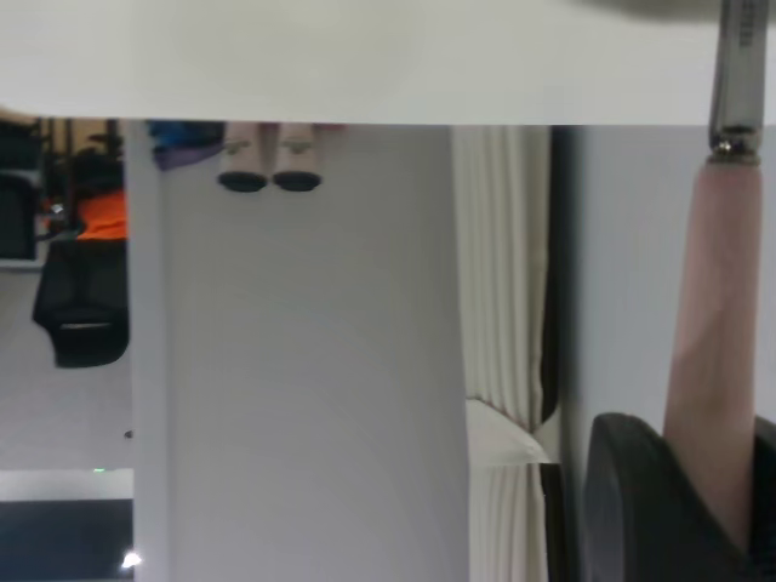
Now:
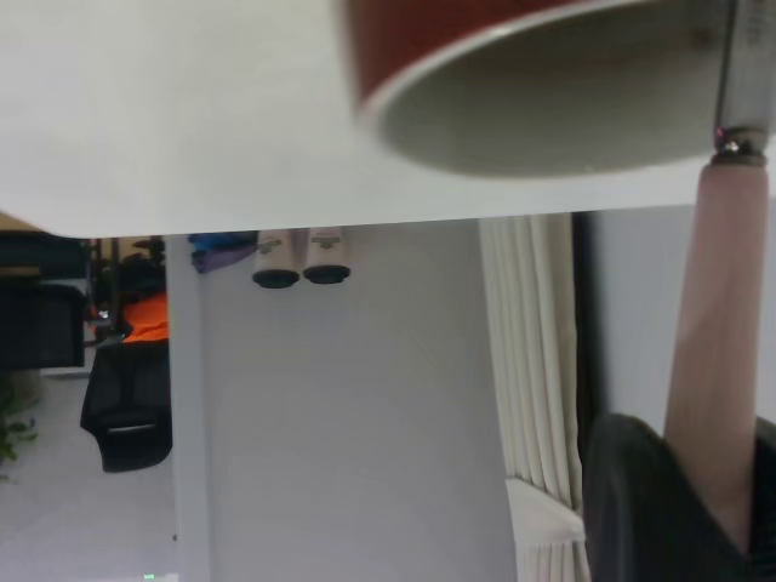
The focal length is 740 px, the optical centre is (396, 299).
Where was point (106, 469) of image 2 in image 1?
[58, 364]
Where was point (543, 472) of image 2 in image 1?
[504, 395]
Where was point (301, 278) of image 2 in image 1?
[269, 183]
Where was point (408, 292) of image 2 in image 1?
[379, 206]
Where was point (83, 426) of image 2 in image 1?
[35, 319]
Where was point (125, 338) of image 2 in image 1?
[79, 235]
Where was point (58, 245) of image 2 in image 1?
[8, 133]
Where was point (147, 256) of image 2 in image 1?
[102, 151]
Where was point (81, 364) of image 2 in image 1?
[33, 258]
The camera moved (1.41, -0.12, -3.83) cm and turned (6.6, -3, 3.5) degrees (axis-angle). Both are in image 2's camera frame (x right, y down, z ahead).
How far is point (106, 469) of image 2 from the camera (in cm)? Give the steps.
Same point in image 1: (58, 364)
Lens distortion: small
Corrected for the turn = (58, 364) rotated by (-6.6, 3, -3.5) degrees = (105, 468)
Disparity in x = 105 - 106 = -1 px, too small to triangulate
Estimated depth ~ 349.8 cm
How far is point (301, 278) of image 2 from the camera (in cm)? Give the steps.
Same point in image 1: (269, 183)
Lens distortion: small
Corrected for the turn = (269, 183) rotated by (-6.6, 3, -3.5) degrees = (306, 276)
Disparity in x = 306 - 301 = 5 px, too small to triangulate
Estimated depth ~ 157.0 cm
